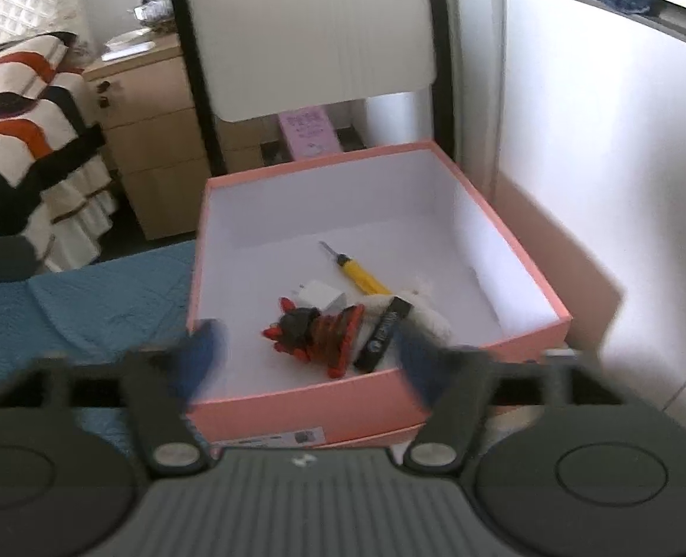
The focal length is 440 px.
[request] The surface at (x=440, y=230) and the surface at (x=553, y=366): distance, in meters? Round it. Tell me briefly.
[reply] The straight-line distance between the surface at (x=440, y=230) and the surface at (x=553, y=366) is 0.51 meters.
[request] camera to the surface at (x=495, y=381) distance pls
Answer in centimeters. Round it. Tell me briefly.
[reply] From the lens, the surface at (x=495, y=381) is about 8 centimeters away.
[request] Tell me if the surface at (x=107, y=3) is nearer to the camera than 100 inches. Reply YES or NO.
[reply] YES
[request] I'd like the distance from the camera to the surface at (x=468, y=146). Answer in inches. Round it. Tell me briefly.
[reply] The estimated depth of the surface at (x=468, y=146) from the camera is 22 inches.
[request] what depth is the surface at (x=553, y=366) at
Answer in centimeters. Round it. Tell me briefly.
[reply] The range from the camera to the surface at (x=553, y=366) is 9 centimeters.
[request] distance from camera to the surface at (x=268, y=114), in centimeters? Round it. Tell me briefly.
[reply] The z-distance from the camera to the surface at (x=268, y=114) is 51 centimeters.
